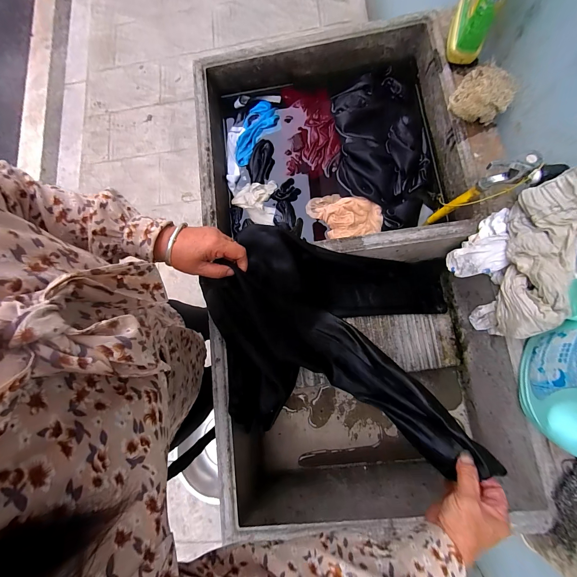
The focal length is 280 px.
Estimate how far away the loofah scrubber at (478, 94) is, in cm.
50.6
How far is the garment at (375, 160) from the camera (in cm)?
63.3
